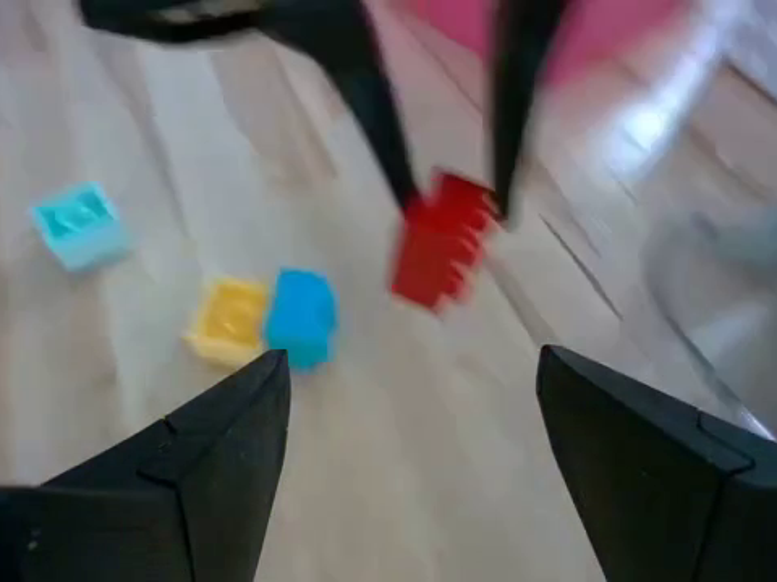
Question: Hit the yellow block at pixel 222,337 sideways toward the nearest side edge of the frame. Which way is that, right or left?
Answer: left

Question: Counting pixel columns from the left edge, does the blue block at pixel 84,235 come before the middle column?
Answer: yes

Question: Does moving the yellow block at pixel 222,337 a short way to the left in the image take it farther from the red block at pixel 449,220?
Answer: yes

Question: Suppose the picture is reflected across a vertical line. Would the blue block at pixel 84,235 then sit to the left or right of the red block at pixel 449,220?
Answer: right

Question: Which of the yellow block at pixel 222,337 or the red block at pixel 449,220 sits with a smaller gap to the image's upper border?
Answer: the red block

